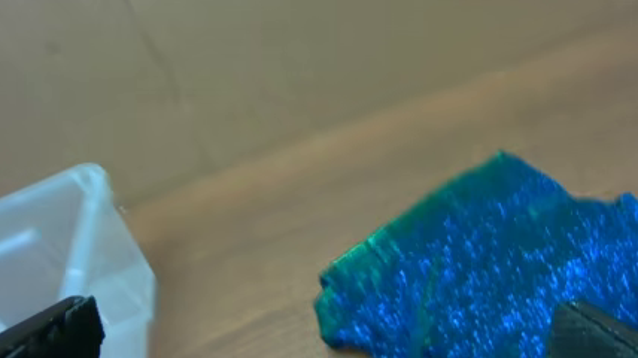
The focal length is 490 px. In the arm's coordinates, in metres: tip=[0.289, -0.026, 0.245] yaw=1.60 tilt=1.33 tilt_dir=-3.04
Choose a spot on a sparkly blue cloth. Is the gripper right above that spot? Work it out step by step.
Sparkly blue cloth: pixel (441, 296)
Spot straight below the gripper: below the picture
Gap right in the picture ≈ 0.017 m
Gap up in the picture ≈ 0.150 m
Picture right, in the arm's axes = (cos(yaw), sin(yaw)) = (cos(1.60), sin(1.60)) = (-0.029, 1.000)
Picture up, in the arm's axes = (-sin(yaw), cos(yaw)) = (-1.000, -0.029)
Move = gap right × picture right + gap up × picture up = 0.017 × (-0.029, 1.000) + 0.150 × (-1.000, -0.029) = (-0.150, 0.013) m
Target = tip + move = (0.289, -0.026) + (-0.150, 0.013) = (0.139, -0.013) m
Length of the move = √((-0.150)² + 0.013²) = 0.151 m
Lined up (within 0.02 m)? 0.151 ≥ 0.02, so no
